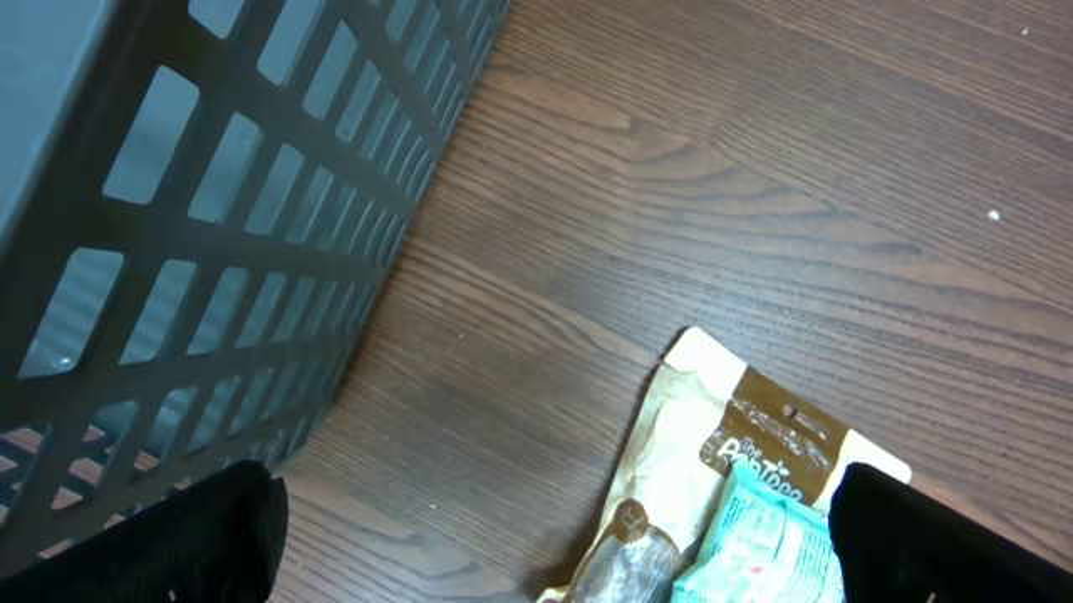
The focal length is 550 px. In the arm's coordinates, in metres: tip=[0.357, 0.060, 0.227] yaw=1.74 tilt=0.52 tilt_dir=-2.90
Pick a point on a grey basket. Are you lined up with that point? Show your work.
Grey basket: at (158, 376)
Where the gripper would land: (555, 381)
Offset right in the picture ≈ -0.105 m
Offset up in the picture ≈ 0.017 m
Picture right, in the arm's axes = (cos(yaw), sin(yaw)) = (cos(1.74), sin(1.74)) = (-0.168, 0.986)
Picture up, in the arm's axes = (-sin(yaw), cos(yaw)) = (-0.986, -0.168)
Move = offset right × picture right + offset up × picture up = -0.105 × (-0.168, 0.986) + 0.017 × (-0.986, -0.168) = (0.001, -0.106) m
New position = tip + move = (0.357, 0.060) + (0.001, -0.106) = (0.358, -0.046) m
Length of the move = √(0.001² + (-0.106)²) = 0.106 m
Lined up (within 0.02 m)? 0.106 ≥ 0.02, so no
